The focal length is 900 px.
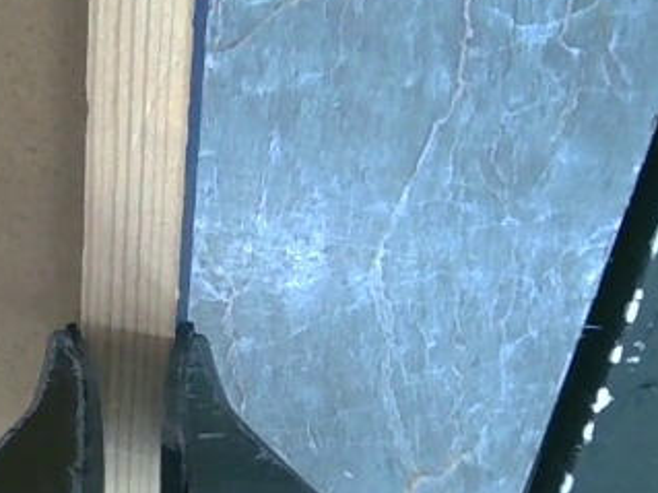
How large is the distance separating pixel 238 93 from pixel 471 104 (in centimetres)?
6.8

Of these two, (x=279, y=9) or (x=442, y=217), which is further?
(x=442, y=217)

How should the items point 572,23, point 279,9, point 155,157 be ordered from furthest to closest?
point 572,23 → point 279,9 → point 155,157

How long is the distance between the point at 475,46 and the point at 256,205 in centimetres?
7.5

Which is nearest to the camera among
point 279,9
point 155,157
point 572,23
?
point 155,157

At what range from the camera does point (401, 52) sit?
0.254 m

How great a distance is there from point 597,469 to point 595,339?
4.9 centimetres

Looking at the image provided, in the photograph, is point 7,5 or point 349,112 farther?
point 349,112

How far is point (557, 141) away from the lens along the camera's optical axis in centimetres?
27.8

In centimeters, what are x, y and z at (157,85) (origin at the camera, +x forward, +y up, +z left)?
(12.1, 2.2, 2.4)

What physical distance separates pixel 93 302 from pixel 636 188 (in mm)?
209

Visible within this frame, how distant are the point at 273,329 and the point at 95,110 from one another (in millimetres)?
158

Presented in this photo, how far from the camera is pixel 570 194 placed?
0.937 ft

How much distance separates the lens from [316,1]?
241mm

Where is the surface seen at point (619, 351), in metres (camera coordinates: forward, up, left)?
(0.310, -0.034, -0.090)

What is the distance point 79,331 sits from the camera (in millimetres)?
130

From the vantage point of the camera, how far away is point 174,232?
0.127 metres

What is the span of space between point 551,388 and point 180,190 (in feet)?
0.696

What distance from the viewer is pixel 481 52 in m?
0.261

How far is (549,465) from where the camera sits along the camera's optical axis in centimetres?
32.6

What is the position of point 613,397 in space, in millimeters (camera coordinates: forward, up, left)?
(317, -49, -91)

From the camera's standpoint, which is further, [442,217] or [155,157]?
[442,217]

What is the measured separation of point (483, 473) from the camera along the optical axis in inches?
12.37
